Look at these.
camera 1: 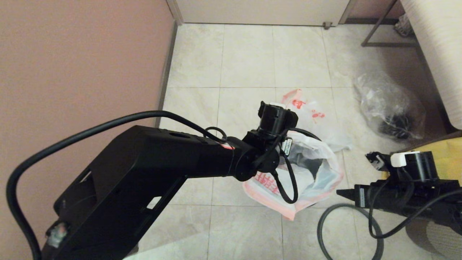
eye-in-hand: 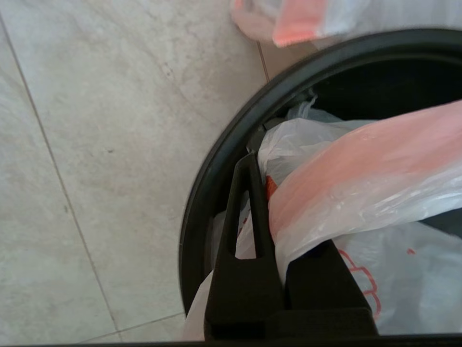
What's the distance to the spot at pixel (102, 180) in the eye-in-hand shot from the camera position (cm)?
About 42.4 cm.

